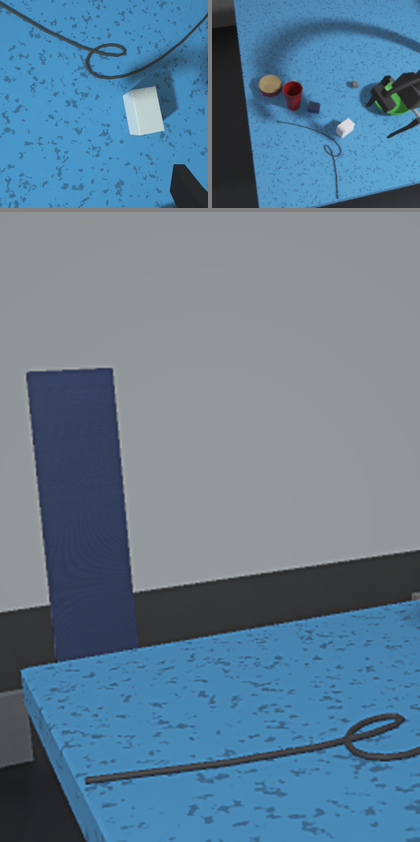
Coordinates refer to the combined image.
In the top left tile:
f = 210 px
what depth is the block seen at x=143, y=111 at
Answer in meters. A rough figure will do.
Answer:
0.23 m
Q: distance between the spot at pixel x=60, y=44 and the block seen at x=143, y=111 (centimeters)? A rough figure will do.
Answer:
14 cm
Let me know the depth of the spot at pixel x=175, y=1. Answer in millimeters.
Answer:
307 mm
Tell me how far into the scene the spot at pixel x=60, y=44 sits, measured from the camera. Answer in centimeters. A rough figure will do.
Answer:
27 cm
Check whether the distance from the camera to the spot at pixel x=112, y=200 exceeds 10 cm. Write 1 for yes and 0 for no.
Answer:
1
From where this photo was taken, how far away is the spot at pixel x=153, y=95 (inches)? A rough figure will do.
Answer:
9 in
